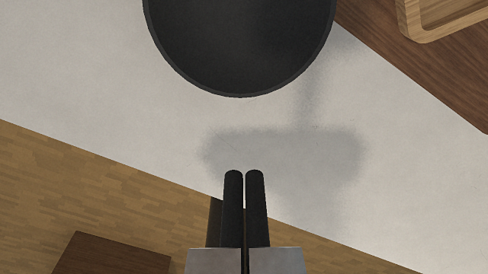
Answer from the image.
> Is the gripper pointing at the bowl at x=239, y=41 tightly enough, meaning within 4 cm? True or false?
False
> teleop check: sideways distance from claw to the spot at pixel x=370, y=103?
Right: 10 cm
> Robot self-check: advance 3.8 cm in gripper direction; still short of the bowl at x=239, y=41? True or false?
True
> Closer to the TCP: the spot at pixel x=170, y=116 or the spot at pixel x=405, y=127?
The spot at pixel x=170, y=116
